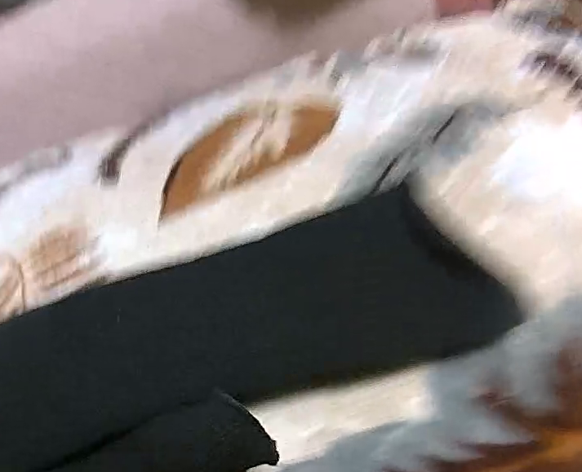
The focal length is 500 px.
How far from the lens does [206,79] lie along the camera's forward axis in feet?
1.653

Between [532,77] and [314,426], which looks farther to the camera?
[532,77]

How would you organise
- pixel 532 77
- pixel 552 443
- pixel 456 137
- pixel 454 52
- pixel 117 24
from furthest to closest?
pixel 117 24 → pixel 454 52 → pixel 532 77 → pixel 456 137 → pixel 552 443

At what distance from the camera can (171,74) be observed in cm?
49.4

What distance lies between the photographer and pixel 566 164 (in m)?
0.256

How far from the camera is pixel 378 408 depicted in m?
0.174

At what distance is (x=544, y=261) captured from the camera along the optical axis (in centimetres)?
20.7

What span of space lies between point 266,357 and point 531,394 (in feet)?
0.340

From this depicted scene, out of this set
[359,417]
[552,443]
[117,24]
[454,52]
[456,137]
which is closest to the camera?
[552,443]

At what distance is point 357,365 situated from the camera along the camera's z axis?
7.38 inches

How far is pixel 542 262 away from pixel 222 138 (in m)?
0.249

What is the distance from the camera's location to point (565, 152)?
0.265 metres

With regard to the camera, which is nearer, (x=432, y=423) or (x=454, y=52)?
(x=432, y=423)

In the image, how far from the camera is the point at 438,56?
0.414 m

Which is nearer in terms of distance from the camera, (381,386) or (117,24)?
(381,386)

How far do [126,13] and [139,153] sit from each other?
0.185 m

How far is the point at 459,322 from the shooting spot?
193 mm

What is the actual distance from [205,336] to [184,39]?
379 mm

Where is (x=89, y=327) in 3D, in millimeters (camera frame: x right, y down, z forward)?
(-91, 40, 212)

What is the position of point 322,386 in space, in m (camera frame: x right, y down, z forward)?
(0.013, 0.057, 0.186)

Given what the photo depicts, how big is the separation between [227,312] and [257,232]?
0.070 m

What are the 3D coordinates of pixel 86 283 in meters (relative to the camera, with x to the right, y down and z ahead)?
(-0.115, 0.024, 0.267)

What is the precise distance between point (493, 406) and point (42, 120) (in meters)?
0.497
